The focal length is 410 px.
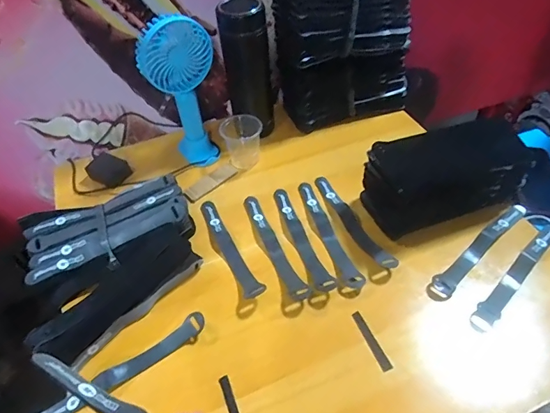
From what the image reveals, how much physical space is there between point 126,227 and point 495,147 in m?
0.490

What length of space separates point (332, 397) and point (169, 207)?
12.05 inches

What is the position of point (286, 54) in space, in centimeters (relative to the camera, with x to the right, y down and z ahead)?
(1.9, -24.5, 66.5)

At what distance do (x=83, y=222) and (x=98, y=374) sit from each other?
0.686ft

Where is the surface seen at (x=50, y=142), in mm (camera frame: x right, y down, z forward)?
(-402, -114, 742)

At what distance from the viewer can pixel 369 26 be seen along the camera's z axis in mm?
682

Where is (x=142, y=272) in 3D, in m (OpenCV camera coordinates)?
(-0.169, 0.084, 0.529)

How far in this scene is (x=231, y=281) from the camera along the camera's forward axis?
51.8cm

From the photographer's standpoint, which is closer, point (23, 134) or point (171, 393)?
point (171, 393)

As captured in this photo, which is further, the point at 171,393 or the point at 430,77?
the point at 430,77

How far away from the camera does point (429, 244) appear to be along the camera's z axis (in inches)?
21.66

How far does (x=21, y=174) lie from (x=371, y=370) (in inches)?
27.06

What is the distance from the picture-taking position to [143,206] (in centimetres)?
56.9

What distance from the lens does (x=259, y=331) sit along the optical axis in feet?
1.545

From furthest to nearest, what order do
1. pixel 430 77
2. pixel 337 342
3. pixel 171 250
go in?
1. pixel 430 77
2. pixel 171 250
3. pixel 337 342

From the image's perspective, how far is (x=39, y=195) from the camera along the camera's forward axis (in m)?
0.786

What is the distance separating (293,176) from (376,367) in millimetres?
312

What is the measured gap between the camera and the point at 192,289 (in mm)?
516

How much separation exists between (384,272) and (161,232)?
286mm

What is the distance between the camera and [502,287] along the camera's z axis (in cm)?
45.8

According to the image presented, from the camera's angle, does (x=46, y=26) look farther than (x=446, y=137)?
Yes

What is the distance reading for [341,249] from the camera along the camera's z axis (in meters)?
0.535

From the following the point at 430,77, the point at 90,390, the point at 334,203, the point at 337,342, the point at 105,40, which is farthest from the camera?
the point at 430,77
